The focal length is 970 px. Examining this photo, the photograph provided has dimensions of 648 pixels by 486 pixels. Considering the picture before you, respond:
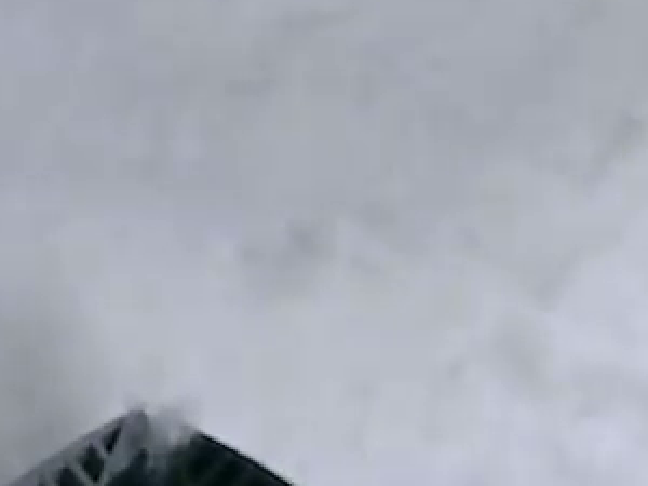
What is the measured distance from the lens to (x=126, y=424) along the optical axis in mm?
124

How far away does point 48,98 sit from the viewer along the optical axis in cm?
13.8

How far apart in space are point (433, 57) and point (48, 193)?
0.060m

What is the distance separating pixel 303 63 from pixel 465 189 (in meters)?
0.030

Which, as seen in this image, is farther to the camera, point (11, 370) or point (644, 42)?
point (644, 42)

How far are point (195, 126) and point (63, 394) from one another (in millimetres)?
43

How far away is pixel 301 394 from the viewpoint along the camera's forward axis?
13.7 centimetres

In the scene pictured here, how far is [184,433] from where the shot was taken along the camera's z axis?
133 mm

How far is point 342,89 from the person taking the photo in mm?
146

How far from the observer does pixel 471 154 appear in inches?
5.79

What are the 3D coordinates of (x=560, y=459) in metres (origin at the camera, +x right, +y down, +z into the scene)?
(0.033, 0.030, 0.142)

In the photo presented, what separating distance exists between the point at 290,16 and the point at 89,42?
1.19 inches

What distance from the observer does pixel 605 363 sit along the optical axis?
145mm

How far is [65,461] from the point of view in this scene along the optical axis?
11.0cm

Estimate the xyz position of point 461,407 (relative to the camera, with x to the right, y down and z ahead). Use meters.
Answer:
(0.019, 0.023, 0.141)

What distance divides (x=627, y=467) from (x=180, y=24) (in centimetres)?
9.0

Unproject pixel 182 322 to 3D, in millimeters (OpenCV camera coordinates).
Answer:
(-20, 11, 136)

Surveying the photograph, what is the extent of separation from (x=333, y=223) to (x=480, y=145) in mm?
25

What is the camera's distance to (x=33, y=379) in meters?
0.131
